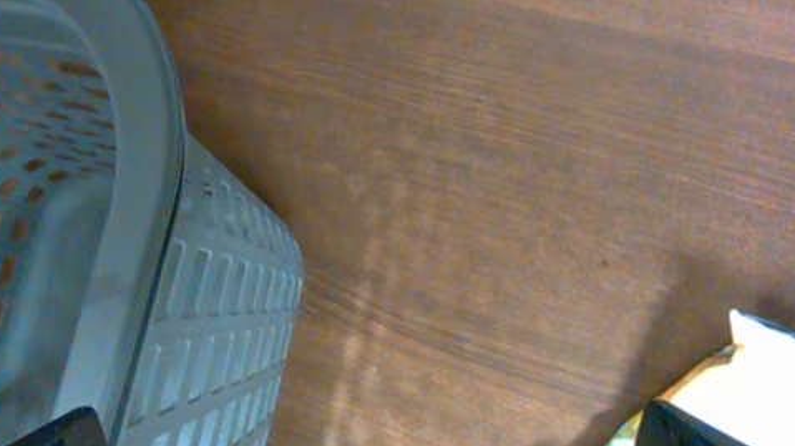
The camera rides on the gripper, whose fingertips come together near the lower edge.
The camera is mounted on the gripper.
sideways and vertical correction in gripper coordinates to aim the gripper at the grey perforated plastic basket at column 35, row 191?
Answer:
Shift 27.2 centimeters to the left and 7.7 centimeters down.
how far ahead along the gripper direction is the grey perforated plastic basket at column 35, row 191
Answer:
About 33.0 centimeters, forward only.
